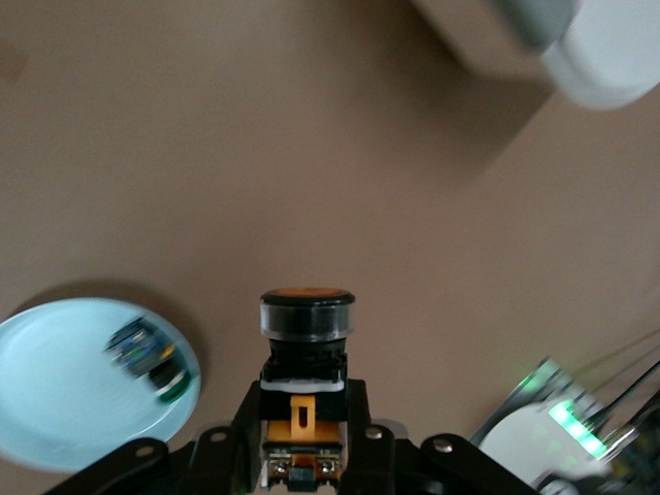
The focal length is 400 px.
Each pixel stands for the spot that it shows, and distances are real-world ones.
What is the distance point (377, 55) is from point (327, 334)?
293 millimetres

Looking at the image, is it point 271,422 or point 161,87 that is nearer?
point 271,422

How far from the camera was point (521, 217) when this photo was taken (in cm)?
44.6

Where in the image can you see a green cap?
(175, 387)

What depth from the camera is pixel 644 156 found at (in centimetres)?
46.4

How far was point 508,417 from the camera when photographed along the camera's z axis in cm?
54.9

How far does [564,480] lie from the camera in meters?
0.487

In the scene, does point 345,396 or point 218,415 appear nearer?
point 345,396

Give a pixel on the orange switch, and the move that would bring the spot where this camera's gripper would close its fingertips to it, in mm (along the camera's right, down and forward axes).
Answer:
(305, 328), offset (1, -37, -32)

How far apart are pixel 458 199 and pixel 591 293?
0.838 ft

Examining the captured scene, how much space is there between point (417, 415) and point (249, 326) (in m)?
0.257

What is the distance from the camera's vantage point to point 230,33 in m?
0.310

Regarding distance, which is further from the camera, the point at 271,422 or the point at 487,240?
the point at 487,240

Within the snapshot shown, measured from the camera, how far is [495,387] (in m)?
0.530

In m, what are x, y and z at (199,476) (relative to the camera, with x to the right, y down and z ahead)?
(-0.031, 0.052, 0.091)

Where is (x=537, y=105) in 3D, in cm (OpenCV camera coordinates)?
(20.9, -14.9, 40.4)

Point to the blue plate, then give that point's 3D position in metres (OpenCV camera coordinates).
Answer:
(61, 411), at (-0.258, 0.152, 0.375)

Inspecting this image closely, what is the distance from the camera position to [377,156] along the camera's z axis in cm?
37.7

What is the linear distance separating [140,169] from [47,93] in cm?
8.0

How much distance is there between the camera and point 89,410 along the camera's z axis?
383mm
